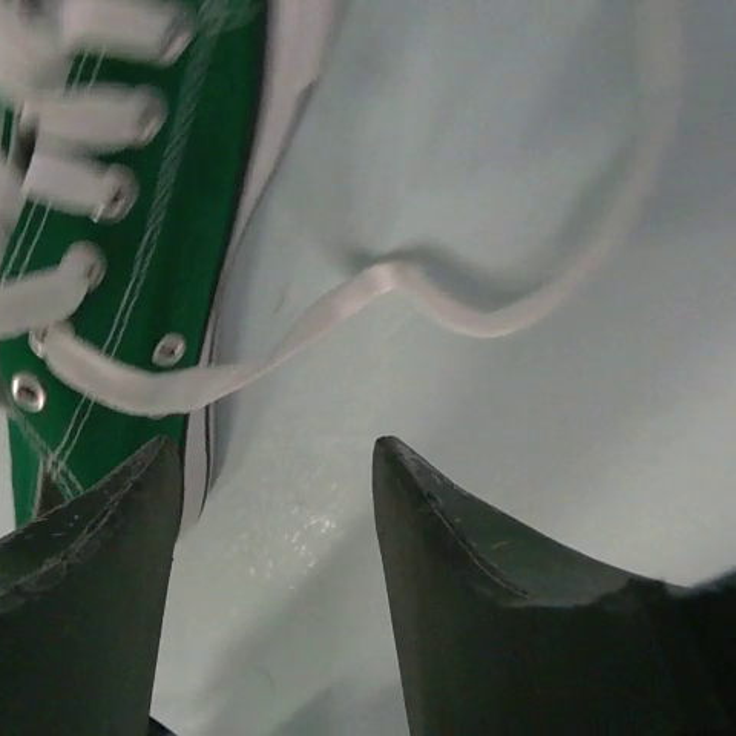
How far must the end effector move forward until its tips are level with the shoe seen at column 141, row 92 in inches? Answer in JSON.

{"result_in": 2.1}

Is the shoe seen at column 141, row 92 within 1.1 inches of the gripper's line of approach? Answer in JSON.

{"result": false}

